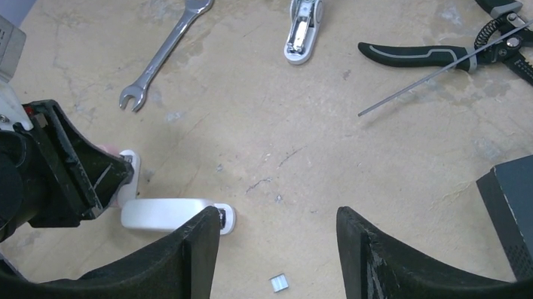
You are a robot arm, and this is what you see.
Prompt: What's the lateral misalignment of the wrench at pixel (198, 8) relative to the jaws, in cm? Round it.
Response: Left by 9 cm.

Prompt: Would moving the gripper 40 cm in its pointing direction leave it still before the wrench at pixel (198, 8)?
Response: No.

